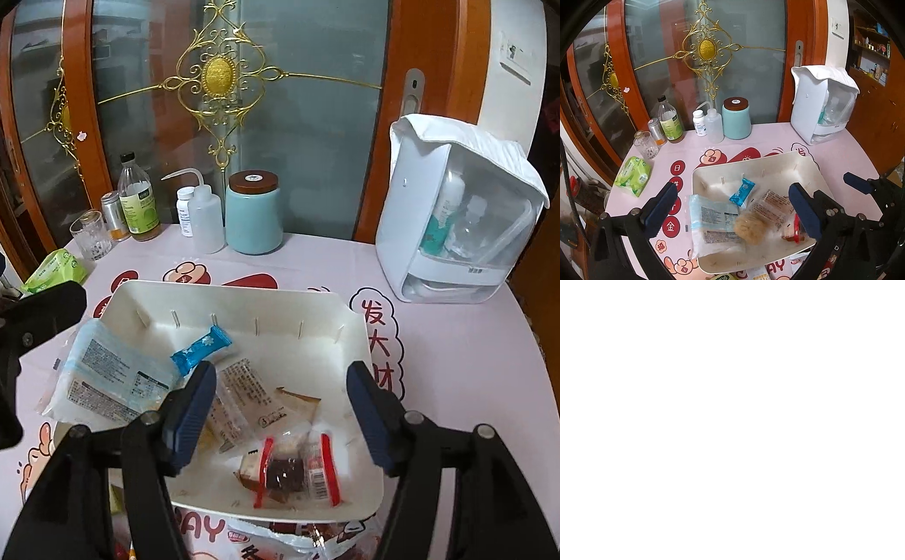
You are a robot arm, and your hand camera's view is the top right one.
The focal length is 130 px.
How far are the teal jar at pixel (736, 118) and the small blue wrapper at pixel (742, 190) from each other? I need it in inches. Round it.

approximately 9 inches

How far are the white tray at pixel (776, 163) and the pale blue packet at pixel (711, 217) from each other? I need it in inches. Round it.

approximately 9 inches

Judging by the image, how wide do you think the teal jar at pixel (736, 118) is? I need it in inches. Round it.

approximately 4 inches

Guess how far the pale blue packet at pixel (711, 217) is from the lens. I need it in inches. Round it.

approximately 9 inches

